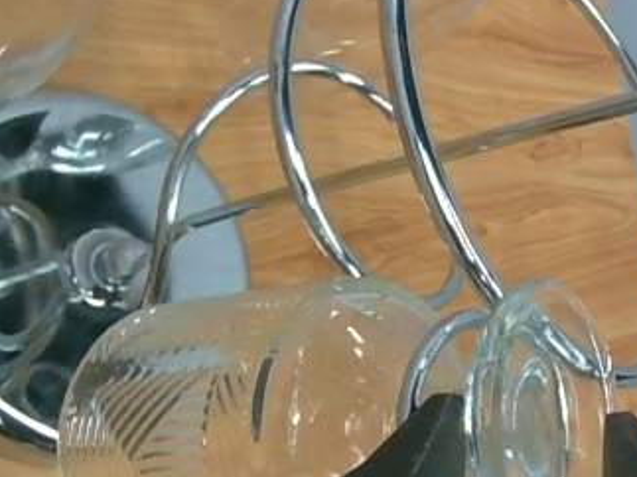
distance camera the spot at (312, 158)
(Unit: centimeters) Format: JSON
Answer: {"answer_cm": 47.2}
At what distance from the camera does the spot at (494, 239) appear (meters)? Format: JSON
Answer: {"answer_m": 0.576}
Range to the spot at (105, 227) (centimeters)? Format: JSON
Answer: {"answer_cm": 36.5}
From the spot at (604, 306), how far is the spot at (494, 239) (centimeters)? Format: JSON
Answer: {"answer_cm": 15.1}
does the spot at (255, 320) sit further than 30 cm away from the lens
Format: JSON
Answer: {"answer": false}
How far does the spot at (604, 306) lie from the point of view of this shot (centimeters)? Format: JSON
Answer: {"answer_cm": 66.3}
